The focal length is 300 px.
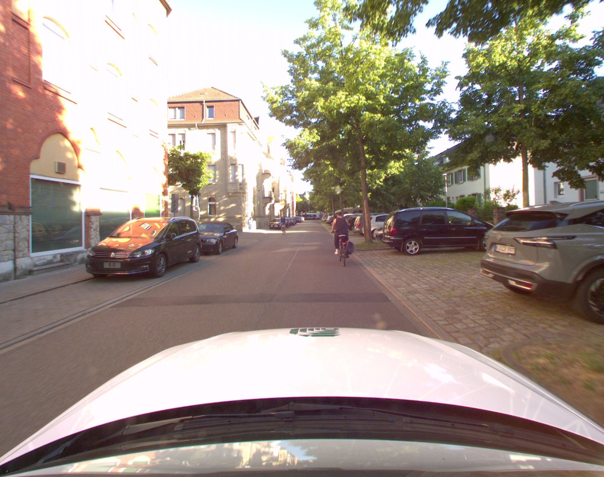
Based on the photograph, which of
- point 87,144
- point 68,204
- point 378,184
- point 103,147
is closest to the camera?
point 87,144

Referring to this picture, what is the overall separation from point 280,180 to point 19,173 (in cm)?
5838

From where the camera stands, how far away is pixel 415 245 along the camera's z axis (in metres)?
11.2

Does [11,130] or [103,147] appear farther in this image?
[103,147]

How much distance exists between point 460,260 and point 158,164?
14436mm

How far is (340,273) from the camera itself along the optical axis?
8185 millimetres

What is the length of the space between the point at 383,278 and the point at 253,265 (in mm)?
4448

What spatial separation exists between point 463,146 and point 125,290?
12746 mm

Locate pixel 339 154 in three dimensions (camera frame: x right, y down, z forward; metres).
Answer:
(2.10, -4.67, 16.44)

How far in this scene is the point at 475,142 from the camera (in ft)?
39.5

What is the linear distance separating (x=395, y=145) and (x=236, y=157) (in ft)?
77.0

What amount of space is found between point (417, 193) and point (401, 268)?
50.7 ft

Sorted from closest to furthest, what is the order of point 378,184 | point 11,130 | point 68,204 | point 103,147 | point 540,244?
1. point 540,244
2. point 11,130
3. point 103,147
4. point 378,184
5. point 68,204

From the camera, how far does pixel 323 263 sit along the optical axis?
10035 mm

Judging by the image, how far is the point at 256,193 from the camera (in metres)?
39.9

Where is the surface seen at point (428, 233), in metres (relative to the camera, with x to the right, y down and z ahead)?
(4.70, -0.21, 11.07)

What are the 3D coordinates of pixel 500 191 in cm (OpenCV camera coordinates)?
(1600, -379, 2356)

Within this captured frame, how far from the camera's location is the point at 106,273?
7920 mm

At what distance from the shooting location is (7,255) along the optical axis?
7762 millimetres

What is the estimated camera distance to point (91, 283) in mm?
7721

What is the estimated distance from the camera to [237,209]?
3323 cm

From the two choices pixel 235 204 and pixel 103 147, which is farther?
pixel 235 204

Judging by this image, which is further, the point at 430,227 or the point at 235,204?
the point at 235,204
